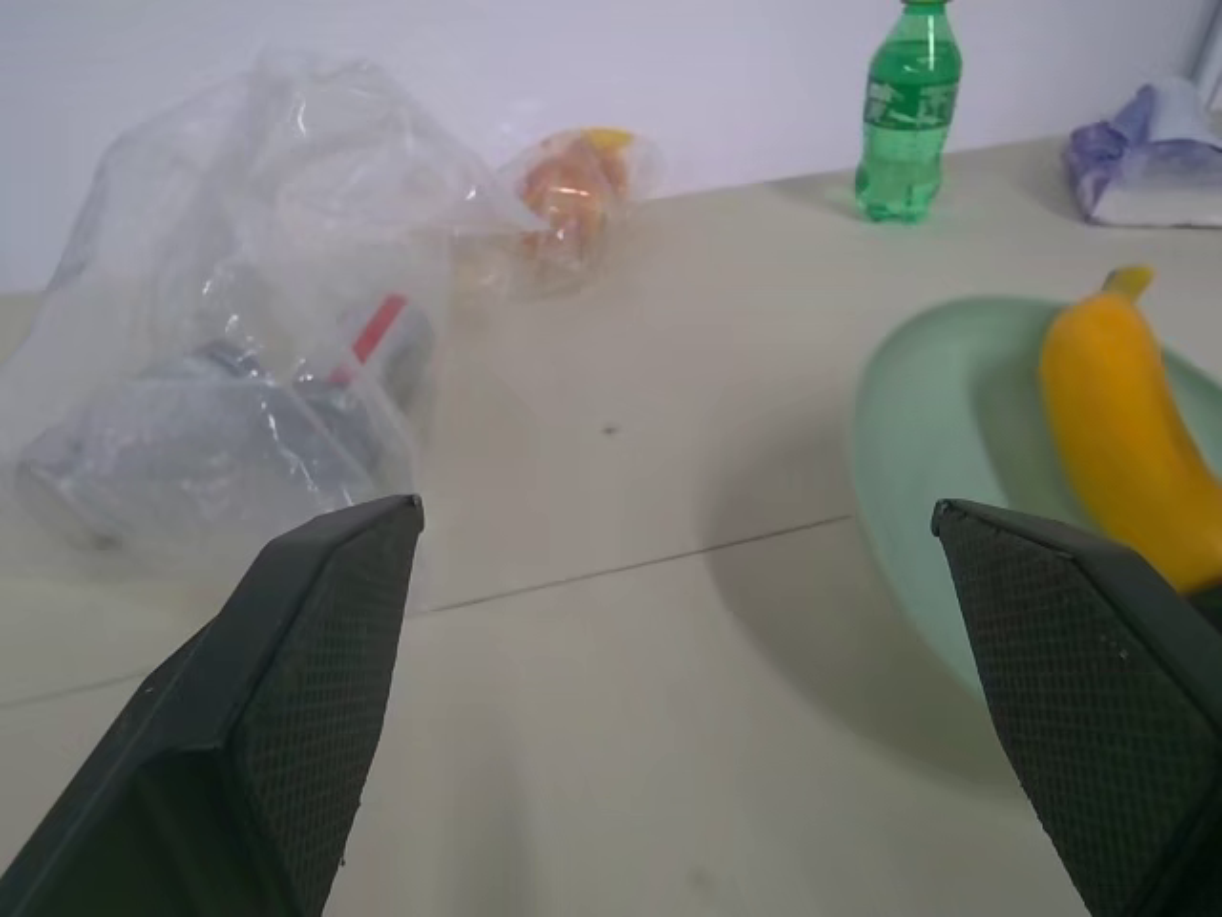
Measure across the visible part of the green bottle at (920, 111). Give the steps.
True size ≈ 6.0 cm
Edge pixels: (865, 105), (952, 116)
Apparent size = √((952 − 865)² + (116 − 105)²) = 88 px
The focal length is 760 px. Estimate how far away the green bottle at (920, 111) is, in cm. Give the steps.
Distance = focal length × true size / apparent size = 760 × 6.0 / 88 = 51.8 cm
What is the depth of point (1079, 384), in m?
0.256
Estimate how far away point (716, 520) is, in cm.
31.1
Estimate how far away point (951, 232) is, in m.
0.551
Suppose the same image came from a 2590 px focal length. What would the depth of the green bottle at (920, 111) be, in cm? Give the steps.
Distance = focal length × true size / apparent size = 2590 × 6.0 / 88 = 176.6 cm
